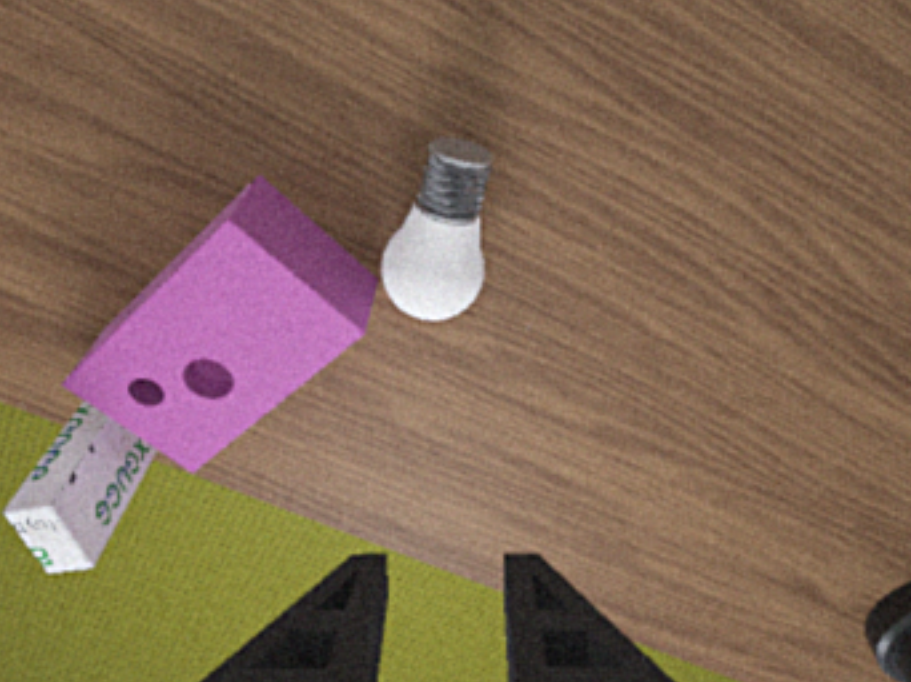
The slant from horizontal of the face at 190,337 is 0 deg.
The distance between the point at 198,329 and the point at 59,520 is 10.0 centimetres.
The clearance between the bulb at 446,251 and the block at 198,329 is 1.1 centimetres.
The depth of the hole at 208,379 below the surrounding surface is 1.2 centimetres.
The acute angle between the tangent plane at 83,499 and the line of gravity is 0 deg.
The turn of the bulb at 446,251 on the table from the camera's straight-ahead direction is 10 deg.
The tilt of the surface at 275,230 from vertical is 0 deg.
